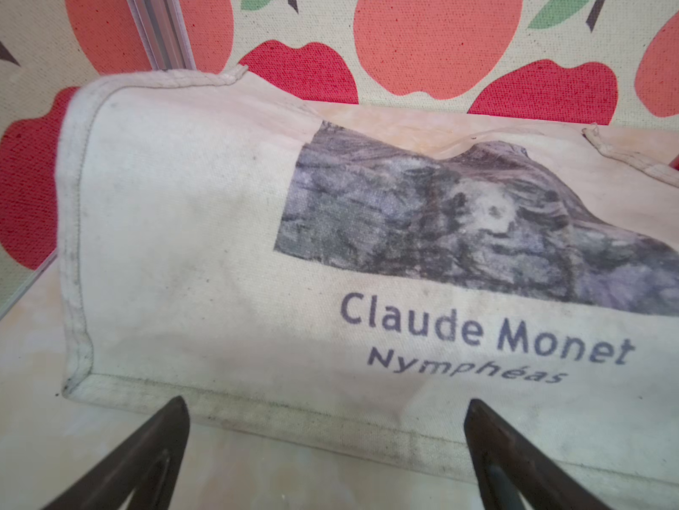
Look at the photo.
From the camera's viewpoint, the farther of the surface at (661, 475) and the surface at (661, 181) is the surface at (661, 181).
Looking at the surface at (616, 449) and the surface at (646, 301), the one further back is the surface at (616, 449).
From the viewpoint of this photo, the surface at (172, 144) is 11.9 centimetres away.
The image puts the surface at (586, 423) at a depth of 12.5 centimetres.
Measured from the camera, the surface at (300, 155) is 12.7 centimetres away.
